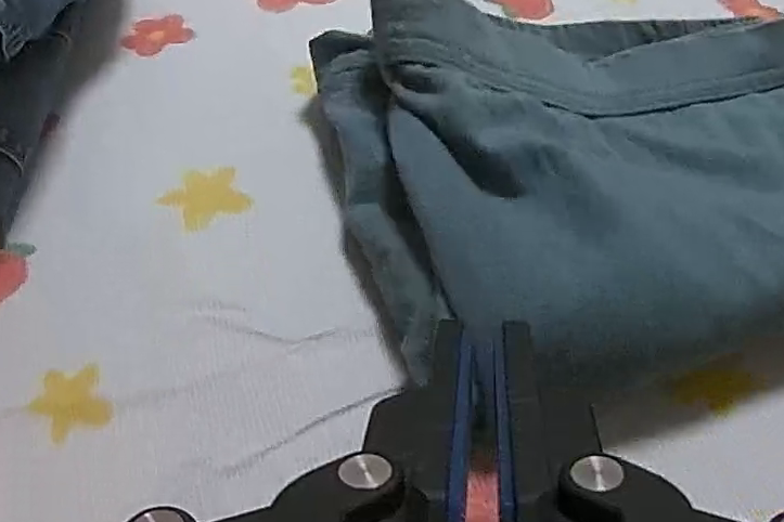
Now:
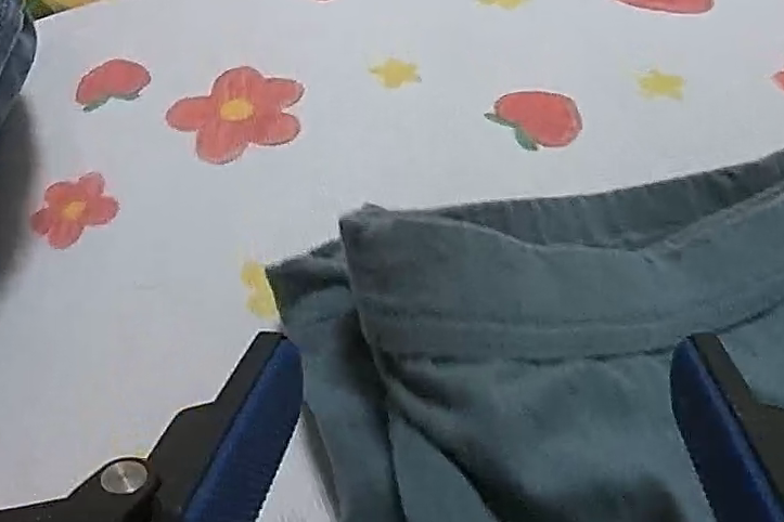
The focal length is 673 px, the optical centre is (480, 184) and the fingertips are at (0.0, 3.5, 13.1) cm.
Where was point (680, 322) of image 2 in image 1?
[604, 101]
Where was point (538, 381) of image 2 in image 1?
[495, 96]
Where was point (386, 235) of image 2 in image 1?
out of view
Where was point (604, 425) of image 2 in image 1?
[543, 132]
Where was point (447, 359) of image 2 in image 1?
[433, 65]
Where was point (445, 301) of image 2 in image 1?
[435, 31]
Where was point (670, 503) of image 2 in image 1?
[585, 180]
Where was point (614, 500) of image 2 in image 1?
[545, 171]
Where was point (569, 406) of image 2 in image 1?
[517, 116]
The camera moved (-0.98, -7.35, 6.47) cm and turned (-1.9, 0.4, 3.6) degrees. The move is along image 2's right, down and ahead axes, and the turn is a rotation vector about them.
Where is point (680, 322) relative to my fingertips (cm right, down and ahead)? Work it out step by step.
Match in image 1: (604, 101)
Lens distortion: small
With the camera's turn undone = (604, 101) rotated by (1.9, -0.4, -3.6) degrees = (594, 71)
Disparity in y = 71 − 322 = -251 px
Pixels from centre = 71 − 184 = -113 px
Depth = (focal length × move down − pixels from centre × move ahead) ÷ disparity = (673 × (-7.35) − (-113) × 6.47) ÷ (-251) = (-4946.55 − (-731.11)) ÷ (-251) = -4215.44 ÷ (-251) = 16.8 cm
Right of the camera ≈ 5.2 cm
Down from the camera ≈ 3.6 cm
Offset = (right, down, depth) − fingertips = (5.2, 3.6, 16.8) − (0.0, 3.5, 13.1) = (5.2, 0.1, 3.7) cm
Between the fingers? no
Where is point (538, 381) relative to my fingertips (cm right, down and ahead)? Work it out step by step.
Match in image 1: (495, 96)
Lens distortion: small
With the camera's turn undone = (495, 96) rotated by (1.9, -0.4, -3.6) degrees = (484, 73)
Disparity in y = 73 − 381 = -308 px
Pixels from centre = 73 − 184 = -111 px
Depth = (focal length × move down − pixels from centre × move ahead) ÷ disparity = (673 × (-7.35) − (-111) × 6.47) ÷ (-308) = (-4946.55 − (-718.17)) ÷ (-308) = -4228.38 ÷ (-308) = 13.7 cm
Right of the camera ≈ 1.2 cm
Down from the camera ≈ 4.2 cm
Offset = (right, down, depth) − fingertips = (1.2, 4.2, 13.7) − (0.0, 3.5, 13.1) = (1.2, 0.7, 0.6) cm
Between the fingers? yes
